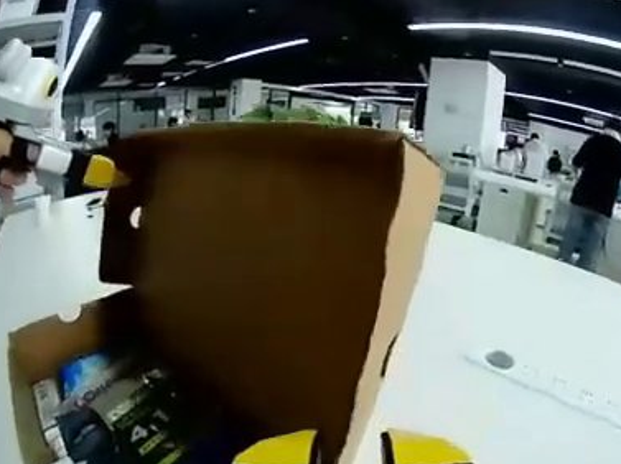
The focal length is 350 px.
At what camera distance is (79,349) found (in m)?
0.29

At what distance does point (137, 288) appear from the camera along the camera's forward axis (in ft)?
1.06

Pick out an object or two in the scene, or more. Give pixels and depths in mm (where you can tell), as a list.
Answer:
- open box [45,435]
- lid [264,270]
- white power strip [560,385]: 308 mm

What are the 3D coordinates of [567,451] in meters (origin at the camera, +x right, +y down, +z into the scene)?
(0.245, 0.205, 0.213)

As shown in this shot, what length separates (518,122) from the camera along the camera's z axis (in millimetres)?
5498

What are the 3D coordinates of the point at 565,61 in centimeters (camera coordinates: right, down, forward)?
(342.5, -259.0, 347.2)

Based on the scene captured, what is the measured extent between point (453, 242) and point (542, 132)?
20.215 feet

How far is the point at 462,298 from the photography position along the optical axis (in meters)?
0.53

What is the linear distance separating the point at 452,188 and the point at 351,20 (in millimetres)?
2742

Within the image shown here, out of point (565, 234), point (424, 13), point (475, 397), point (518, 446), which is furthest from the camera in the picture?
point (424, 13)

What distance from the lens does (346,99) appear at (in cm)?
612.3

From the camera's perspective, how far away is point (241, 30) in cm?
452.2

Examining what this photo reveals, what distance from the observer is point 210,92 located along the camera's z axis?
250.31 inches

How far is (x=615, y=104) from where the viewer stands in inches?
158.34

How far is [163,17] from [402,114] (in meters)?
4.18

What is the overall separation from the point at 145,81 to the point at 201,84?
1.15 m

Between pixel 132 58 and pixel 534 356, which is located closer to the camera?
pixel 534 356

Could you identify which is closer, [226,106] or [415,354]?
[415,354]
